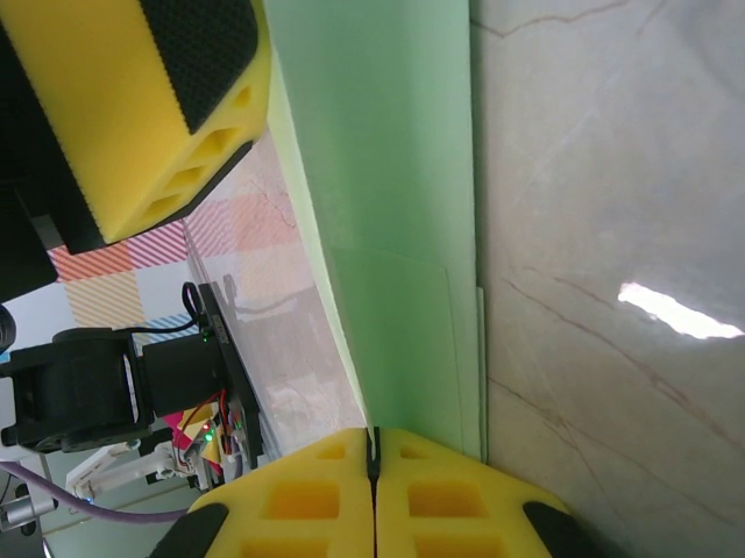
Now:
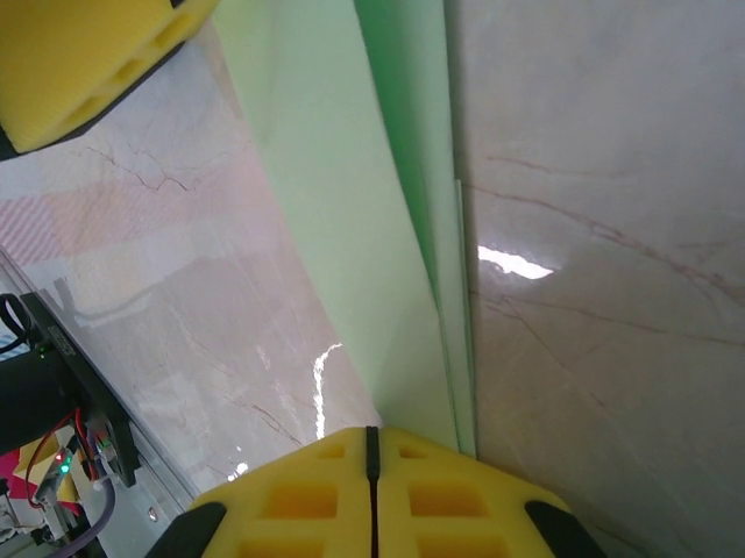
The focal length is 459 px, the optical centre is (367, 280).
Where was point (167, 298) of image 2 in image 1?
[294, 317]
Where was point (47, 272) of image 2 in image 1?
[220, 266]
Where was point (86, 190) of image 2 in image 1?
[249, 212]
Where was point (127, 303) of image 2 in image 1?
[268, 311]
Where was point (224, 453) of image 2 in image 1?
hidden
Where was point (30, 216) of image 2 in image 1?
[214, 220]
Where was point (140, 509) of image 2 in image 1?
hidden
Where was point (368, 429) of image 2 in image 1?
on the gripper
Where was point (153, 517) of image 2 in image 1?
hidden
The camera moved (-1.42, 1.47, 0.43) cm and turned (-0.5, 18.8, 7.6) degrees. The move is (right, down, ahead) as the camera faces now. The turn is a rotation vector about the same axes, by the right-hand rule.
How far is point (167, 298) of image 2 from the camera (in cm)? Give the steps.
In image 1: (294, 317)
Lens distortion: small
With the camera's turn undone = (294, 317) rotated by (0.5, -18.8, -7.6) degrees = (132, 338)
Parallax in y = 338 - 298 = 40 px
Pixels from centre = 338 - 280 = 58 px
Depth = (focal length × move down - pixels from centre × move ahead) / parallax = (459 × 1.47 - 58 × 0.43) / 40 = (674.73 - 24.94) / 40 = 649.79 / 40 = 16.2 cm
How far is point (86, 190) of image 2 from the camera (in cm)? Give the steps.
In image 1: (249, 212)
Lens distortion: small
With the camera's turn undone = (249, 212) rotated by (0.5, -18.8, -7.6) degrees = (56, 227)
Parallax in y = 227 - 190 = 37 px
Pixels from centre = 227 - 280 = -53 px
Depth = (focal length × move down - pixels from centre × move ahead) / parallax = (459 × 1.47 - (-53) × 0.43) / 37 = (674.73 - (-22.79)) / 37 = 697.52 / 37 = 18.9 cm
